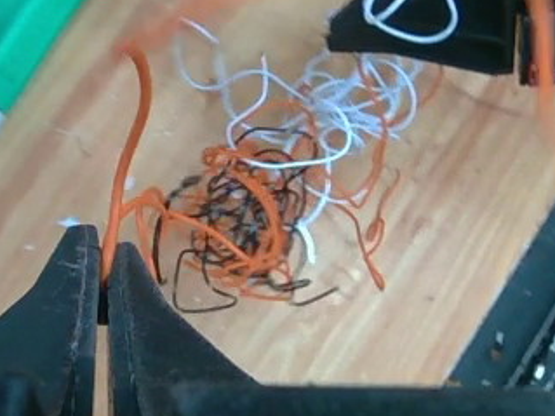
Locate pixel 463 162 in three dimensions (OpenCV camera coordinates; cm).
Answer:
(10.7, -2.8, 48.5)

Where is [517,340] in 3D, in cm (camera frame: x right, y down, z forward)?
(13.4, 7.5, 48.0)

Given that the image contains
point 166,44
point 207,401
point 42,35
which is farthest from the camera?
point 166,44

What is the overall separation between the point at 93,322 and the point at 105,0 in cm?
39.7

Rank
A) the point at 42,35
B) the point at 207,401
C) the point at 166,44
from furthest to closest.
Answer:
1. the point at 166,44
2. the point at 42,35
3. the point at 207,401

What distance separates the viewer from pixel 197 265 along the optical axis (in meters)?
0.444

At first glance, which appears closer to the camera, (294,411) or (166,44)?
(294,411)

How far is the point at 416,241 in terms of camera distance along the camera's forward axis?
47.2cm

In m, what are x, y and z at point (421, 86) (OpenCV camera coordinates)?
(0.085, -0.075, 0.487)

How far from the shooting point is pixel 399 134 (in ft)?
1.574

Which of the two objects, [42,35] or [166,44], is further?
[166,44]

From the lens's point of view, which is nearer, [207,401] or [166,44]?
[207,401]

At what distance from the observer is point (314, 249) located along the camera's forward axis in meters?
0.459

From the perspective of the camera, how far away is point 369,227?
0.468 metres

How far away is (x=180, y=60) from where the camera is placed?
46.1 centimetres

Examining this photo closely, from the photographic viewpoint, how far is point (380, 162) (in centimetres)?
47.4

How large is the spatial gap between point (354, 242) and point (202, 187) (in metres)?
0.094

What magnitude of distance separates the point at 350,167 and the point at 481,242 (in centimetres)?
8.6

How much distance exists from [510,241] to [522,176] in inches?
1.58

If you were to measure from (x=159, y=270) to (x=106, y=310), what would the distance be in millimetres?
340

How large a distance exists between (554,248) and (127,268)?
0.414 m

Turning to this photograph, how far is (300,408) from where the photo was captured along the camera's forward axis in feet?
0.117

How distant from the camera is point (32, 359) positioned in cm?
8.1
